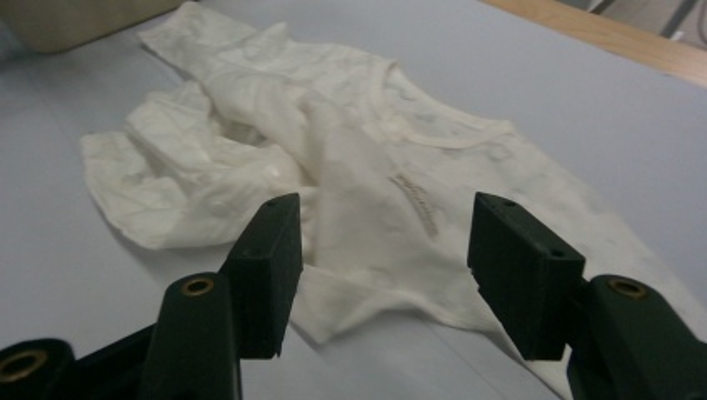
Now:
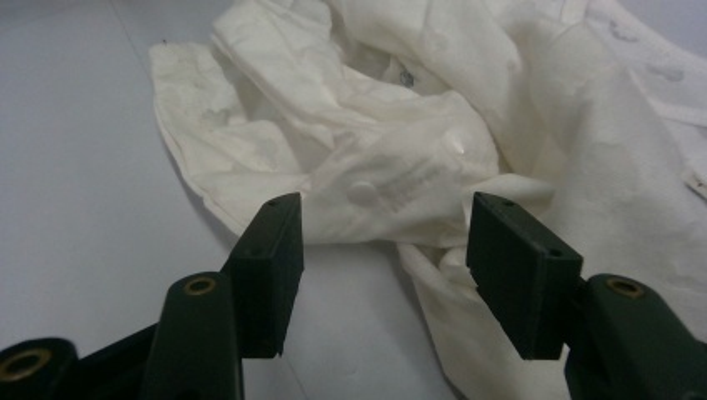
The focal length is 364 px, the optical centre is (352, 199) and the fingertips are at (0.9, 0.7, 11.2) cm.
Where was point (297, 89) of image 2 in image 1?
[182, 154]
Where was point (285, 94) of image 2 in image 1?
[174, 157]
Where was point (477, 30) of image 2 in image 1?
[284, 109]
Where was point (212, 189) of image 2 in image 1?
[127, 222]
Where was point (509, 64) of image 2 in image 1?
[301, 125]
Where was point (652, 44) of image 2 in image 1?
[424, 101]
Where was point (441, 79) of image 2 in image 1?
[270, 138]
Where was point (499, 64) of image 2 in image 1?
[295, 126]
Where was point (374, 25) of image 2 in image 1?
[230, 110]
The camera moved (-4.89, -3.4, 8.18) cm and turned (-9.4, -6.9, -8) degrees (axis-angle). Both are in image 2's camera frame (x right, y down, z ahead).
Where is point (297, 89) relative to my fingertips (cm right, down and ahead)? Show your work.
Match in image 1: (182, 154)
Lens distortion: small
With the camera's turn undone = (182, 154) rotated by (9.4, 6.9, 8) degrees = (239, 75)
Parallax in x = 239 - 297 = -58 px
Pixels from centre = 239 - 352 = -113 px
Depth = (focal length * move right - pixels from centre * move ahead) / parallax = (364 * (-4.89) - (-113) * 8.18) / (-58) = (-1779.96 - (-924.34)) / (-58) = -855.62 / (-58) = 14.8 cm
Right of the camera = (x - centre x) * depth / focal length = (297 - 352) * 14.8 / 364 = -2.2 cm
Down from the camera = (y - centre y) * depth / focal length = (89 - 199) * 14.8 / 364 = -4.5 cm
From the fingertips = (right, down, depth) - fingertips = (-2.2, -4.5, 14.8) - (0.9, 0.7, 11.2) = (-3.1, -5.2, 3.6) cm
Between the fingers? no
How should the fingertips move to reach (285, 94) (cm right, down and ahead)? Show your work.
Match in image 1: (174, 157)
Lens distortion: small
With the camera's turn undone = (174, 157) rotated by (9.4, 6.9, 8) degrees = (231, 77)
Parallax in x = 231 - 285 = -54 px
Pixels from centre = 231 - 352 = -121 px
Depth = (focal length * move right - pixels from centre * move ahead) / parallax = (364 * (-4.89) - (-121) * 8.18) / (-54) = (-1779.96 - (-989.78)) / (-54) = -790.18 / (-54) = 14.6 cm
Right of the camera = (x - centre x) * depth / focal length = (285 - 352) * 14.6 / 364 = -2.7 cm
Down from the camera = (y - centre y) * depth / focal length = (94 - 199) * 14.6 / 364 = -4.2 cm
From the fingertips = (right, down, depth) - fingertips = (-2.7, -4.2, 14.6) - (0.9, 0.7, 11.2) = (-3.6, -4.9, 3.4) cm
Between the fingers? no
